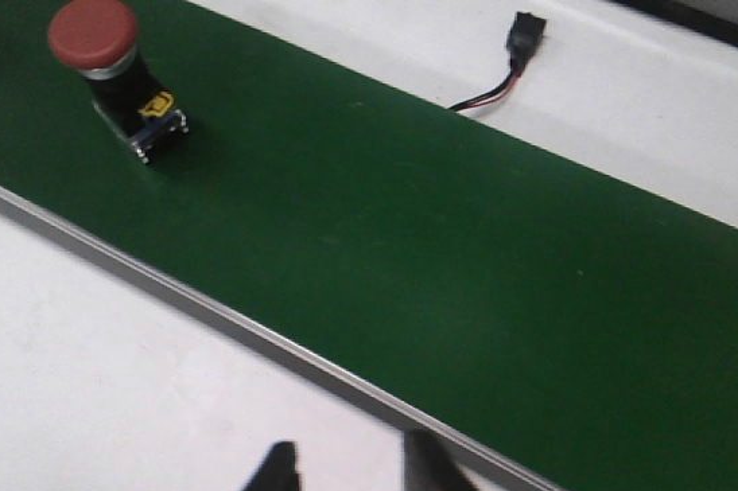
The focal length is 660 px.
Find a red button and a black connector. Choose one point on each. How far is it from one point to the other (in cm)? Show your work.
Red button: pixel (90, 32), depth ≈ 26.2 cm
Black connector: pixel (528, 27), depth ≈ 42.3 cm
Offset across the image ≈ 22.7 cm
Depth offset = 42.3 - 26.2 = 16.1 cm
Distance = √(offset across the image² + depth offset²) = √(22.7² + 16.1²) = 27.8 cm
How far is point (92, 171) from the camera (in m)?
0.341
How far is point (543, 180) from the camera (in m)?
0.324
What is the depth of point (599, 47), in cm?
43.1
